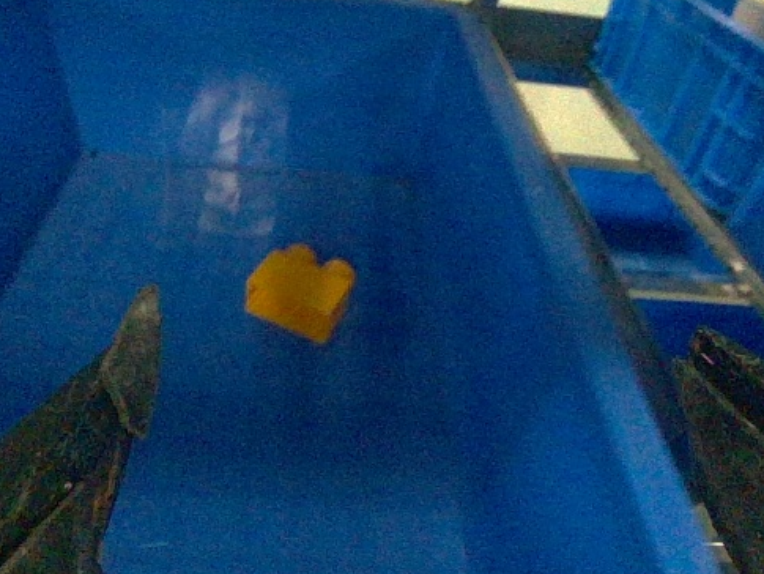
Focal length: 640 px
Any idea how wide the orange-yellow block is, in centimetres?
Answer:
roughly 6.7 centimeters
In this picture, how far from the camera is the orange-yellow block, in centimetres?
Answer:
42.9 centimeters or so.
The blue bin located at (x=93, y=133) is how far from the camera, in centimetres?
Answer:
56.3 centimeters from the camera.
